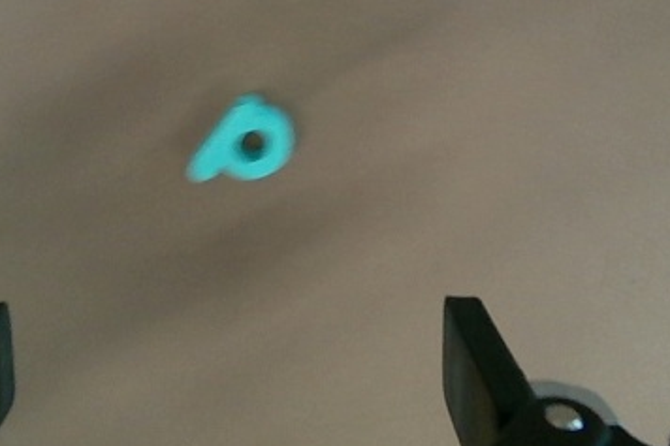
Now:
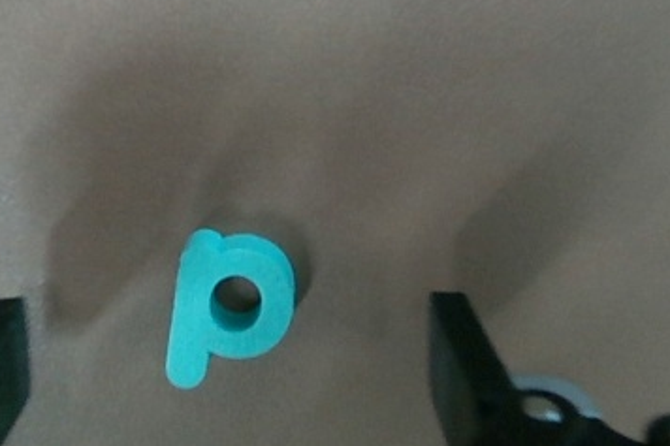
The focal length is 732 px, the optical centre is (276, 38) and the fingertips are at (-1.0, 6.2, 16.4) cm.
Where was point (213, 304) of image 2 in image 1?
[233, 144]
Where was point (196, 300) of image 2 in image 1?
[222, 140]
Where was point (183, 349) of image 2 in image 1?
[202, 164]
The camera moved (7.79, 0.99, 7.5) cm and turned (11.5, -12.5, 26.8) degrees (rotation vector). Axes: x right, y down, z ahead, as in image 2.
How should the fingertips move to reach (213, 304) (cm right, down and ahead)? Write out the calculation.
Match in image 1: (233, 144)
Lens distortion: small
Without the rotation = (233, 144) rotated by (-11.5, 12.5, -26.8) degrees = (483, 270)
Disparity in x = 483 - 213 = 270 px
Pixels from centre = 483 - 276 = 207 px
Depth = (focal length · move right - pixels from centre · move ahead) / disparity = (732 · 7.79 - 207 · 7.5) / 270 = (5702.28 - 1552.5) / 270 = 4149.78 / 270 = 15.4 cm
Right of the camera = (x - centre x) · depth / focal length = (213 - 276) · 15.4 / 732 = -1.3 cm
Down from the camera = (y - centre y) · depth / focal length = (304 - 38) · 15.4 / 732 = 5.6 cm
From the fingertips = (right, down, depth) - fingertips = (-1.3, 5.6, 15.4) - (-1.0, 6.2, 16.4) = (-0.3, -0.6, -1.0) cm
Between the fingers? yes
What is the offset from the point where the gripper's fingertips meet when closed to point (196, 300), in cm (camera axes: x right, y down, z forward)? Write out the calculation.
Match in image 1: (222, 140)
Lens distortion: small
Without the rotation = (222, 140) rotated by (-11.5, 12.5, -26.8) degrees = (470, 270)
Disparity in x = 470 - 196 = 274 px
Pixels from centre = 470 - 276 = 194 px
Depth = (focal length · move right - pixels from centre · move ahead) / disparity = (732 · 7.79 - 194 · 7.5) / 274 = (5702.28 - 1455) / 274 = 4247.28 / 274 = 15.5 cm
Right of the camera = (x - centre x) · depth / focal length = (196 - 276) · 15.5 / 732 = -1.7 cm
Down from the camera = (y - centre y) · depth / focal length = (300 - 38) · 15.5 / 732 = 5.5 cm
From the fingertips = (right, down, depth) - fingertips = (-1.7, 5.5, 15.5) - (-1.0, 6.2, 16.4) = (-0.7, -0.7, -0.9) cm
Between the fingers? yes
